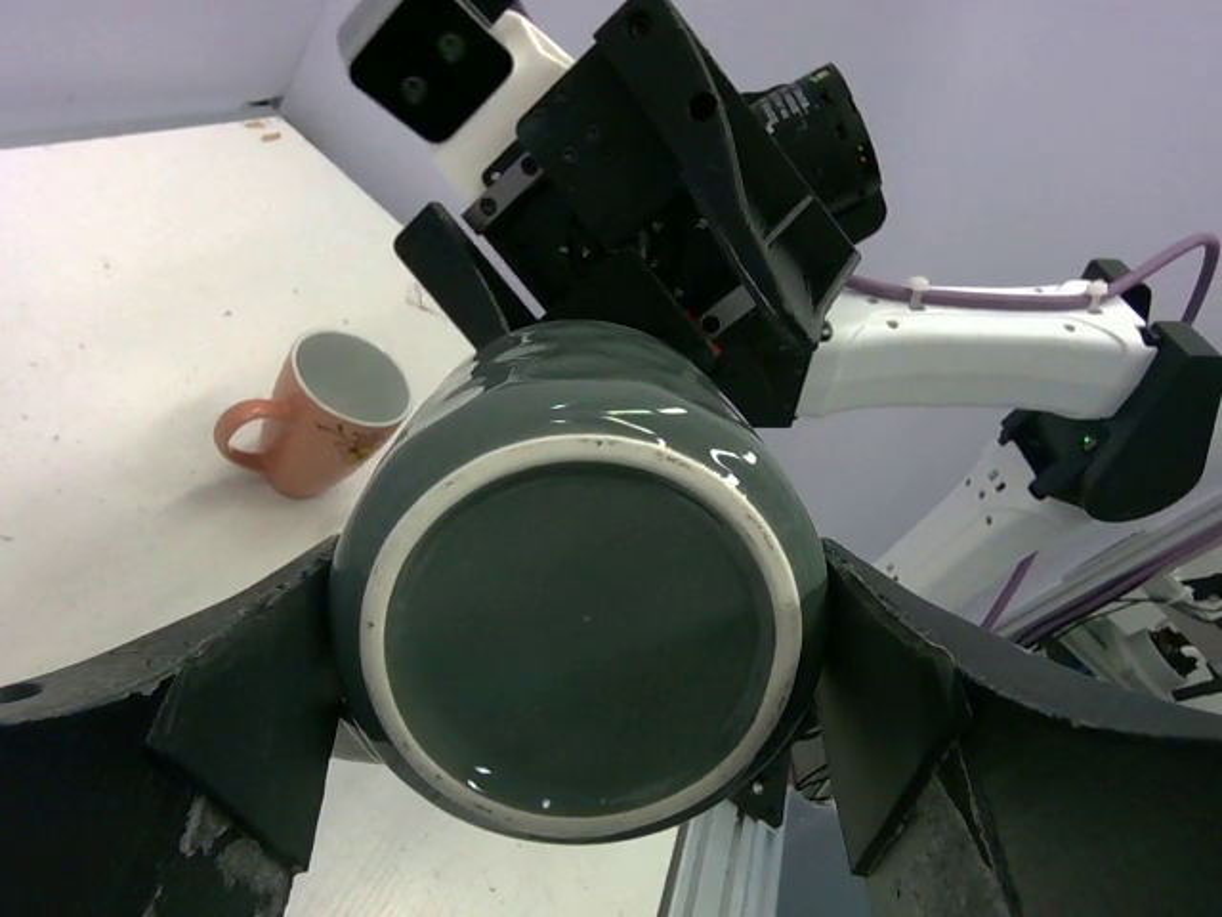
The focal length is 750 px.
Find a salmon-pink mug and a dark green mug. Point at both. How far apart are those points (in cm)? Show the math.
Salmon-pink mug: at (337, 425), depth: about 44.8 cm
Dark green mug: at (579, 577), depth: about 11.4 cm
Offset in the image plane: about 17.1 cm
Depth offset = 44.8 - 11.4 = 33.4 cm
Total distance = sqrt(offset in the image plane^2 + depth offset^2) = sqrt(17.1^2 + 33.4^2) = 37.5 cm
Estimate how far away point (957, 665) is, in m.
0.085
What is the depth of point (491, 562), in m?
0.113
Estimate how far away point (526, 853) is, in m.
0.462
